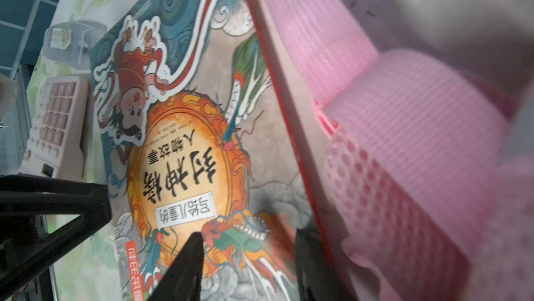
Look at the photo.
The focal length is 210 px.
> How far is the book from the tool's pointing line, up or down, in the wrist camera image (millimetres)?
Up: 3 mm
> How far past the fingertips, in the pointing direction, is the pink-keyed calculator (millimetres)?
123 mm
> Given the gripper's current pointing direction, how far ahead of the fingertips is the book (millimetres)?
50 mm
> Checking alignment with the pink-keyed calculator: does the arm go left or right?
Left
